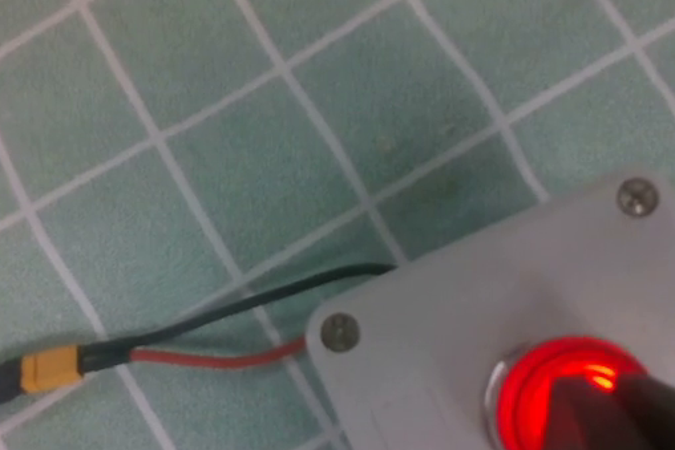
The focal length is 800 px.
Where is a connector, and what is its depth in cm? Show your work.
Pixel: (57, 373)
Edges: (45, 350), (55, 387)
Apparent size = √((55 - 45)² + (387 - 350)²) = 38 px
Physical size ≈ 1.1 cm
Depth = focal length × physical size / apparent size = 800 × 1.1 / 38 = 23.2 cm
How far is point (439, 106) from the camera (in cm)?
22.2
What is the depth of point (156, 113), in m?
0.23
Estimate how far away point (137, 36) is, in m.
0.23
